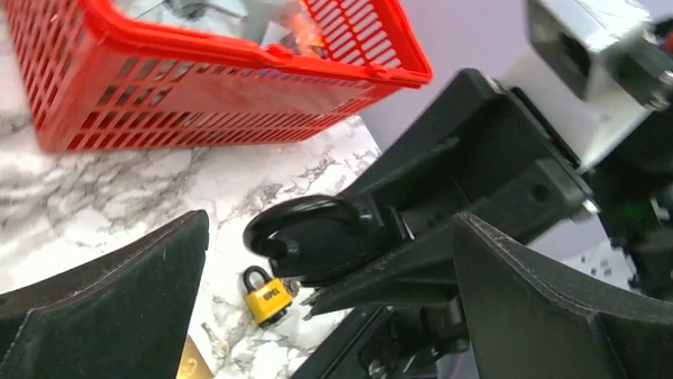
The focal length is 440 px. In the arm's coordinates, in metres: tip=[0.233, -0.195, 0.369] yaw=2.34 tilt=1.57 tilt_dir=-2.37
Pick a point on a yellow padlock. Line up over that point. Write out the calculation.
Yellow padlock: at (267, 301)
Where the gripper would land: (308, 228)
Error right in the picture ~ 0.191 m (as if seen from straight overhead; perspective puts the point's pixel left of the landing spot)
Error up in the picture ~ 0.121 m (as if seen from straight overhead; perspective puts the point's pixel below the landing spot)
Picture right, in the arm's axes = (cos(yaw), sin(yaw)) = (cos(2.34), sin(2.34)) = (-0.696, 0.718)
Picture up, in the arm's axes = (-sin(yaw), cos(yaw)) = (-0.718, -0.696)
Move = error right * picture right + error up * picture up = 0.191 * (-0.696, 0.718) + 0.121 * (-0.718, -0.696) = (-0.220, 0.053) m
Target = tip + move = (0.233, -0.195) + (-0.220, 0.053) = (0.013, -0.142) m
Distance to move = sqrt((-0.220)**2 + 0.053**2) = 0.226 m
Lined up before moving (within 0.02 m)? 0.226 >= 0.02, so no
